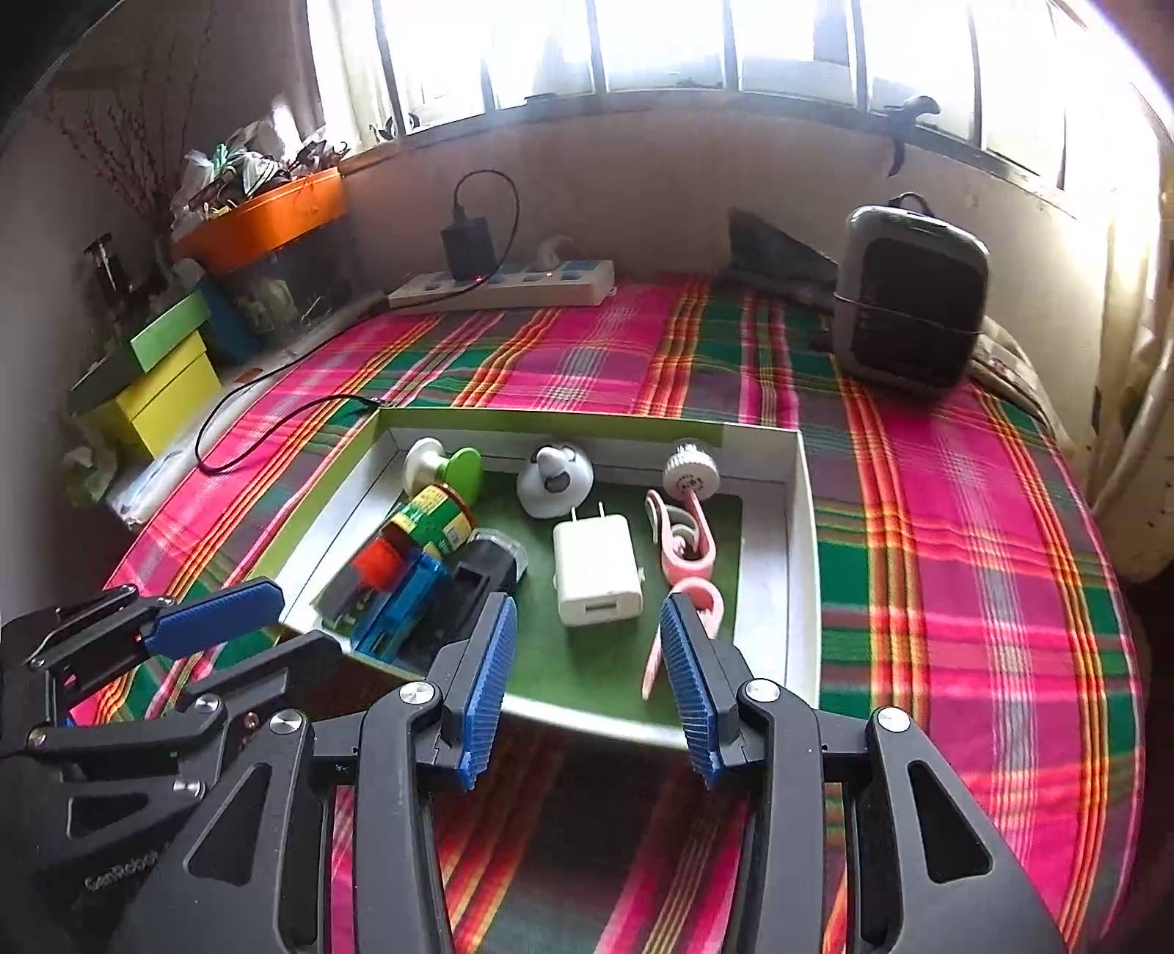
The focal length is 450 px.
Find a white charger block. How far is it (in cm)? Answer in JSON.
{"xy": [596, 574], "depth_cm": 17.4}
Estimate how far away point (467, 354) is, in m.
0.363
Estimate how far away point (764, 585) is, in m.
0.182
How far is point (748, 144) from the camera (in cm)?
33.3
